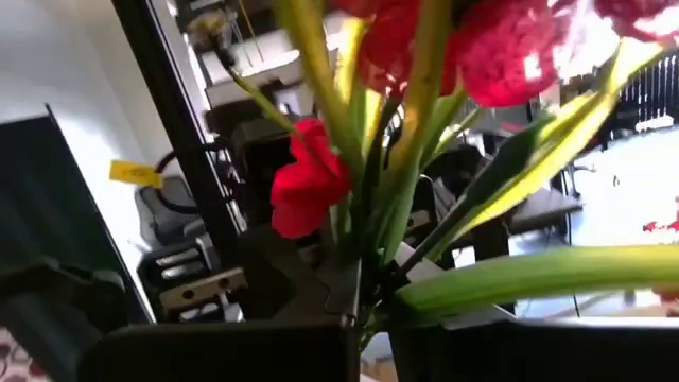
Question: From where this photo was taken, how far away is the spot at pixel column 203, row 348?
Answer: Around 0.04 m

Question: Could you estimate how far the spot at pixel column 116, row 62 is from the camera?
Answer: Around 2.92 m

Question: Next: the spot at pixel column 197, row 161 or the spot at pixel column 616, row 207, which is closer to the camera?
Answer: The spot at pixel column 197, row 161

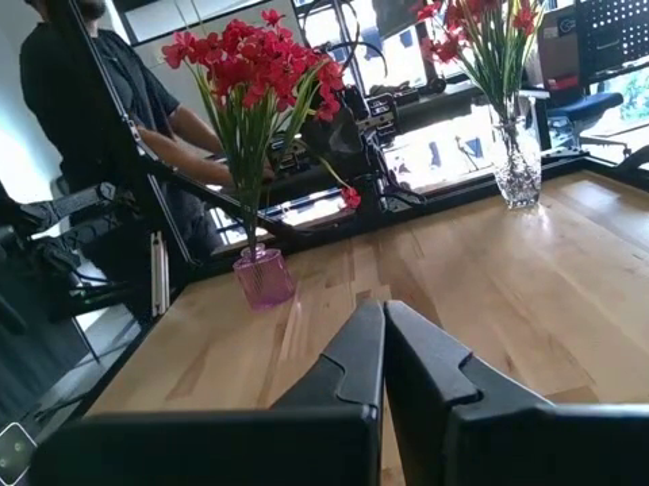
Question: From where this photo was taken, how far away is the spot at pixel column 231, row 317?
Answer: Around 0.62 m

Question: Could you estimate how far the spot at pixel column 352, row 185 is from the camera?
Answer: Around 0.75 m

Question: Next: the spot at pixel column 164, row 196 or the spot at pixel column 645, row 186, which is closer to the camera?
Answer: The spot at pixel column 645, row 186

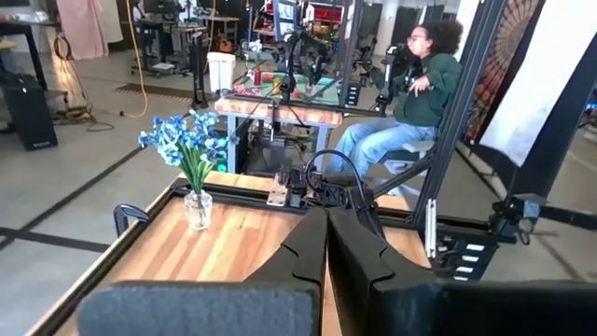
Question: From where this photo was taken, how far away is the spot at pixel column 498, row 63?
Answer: Around 2.96 m

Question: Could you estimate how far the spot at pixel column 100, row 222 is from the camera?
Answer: Around 2.01 m

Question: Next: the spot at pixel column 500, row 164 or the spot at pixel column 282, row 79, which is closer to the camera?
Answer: The spot at pixel column 282, row 79

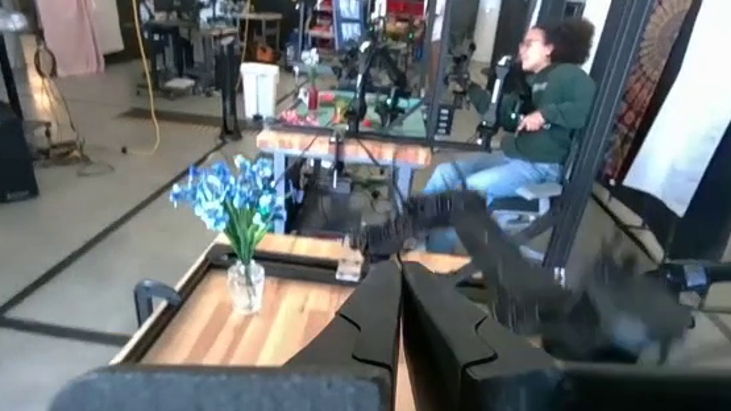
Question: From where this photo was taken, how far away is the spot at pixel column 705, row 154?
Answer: Around 2.30 m

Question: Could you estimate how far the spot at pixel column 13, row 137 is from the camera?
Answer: Around 2.76 m

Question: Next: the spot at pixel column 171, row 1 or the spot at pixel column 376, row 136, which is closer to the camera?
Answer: The spot at pixel column 376, row 136

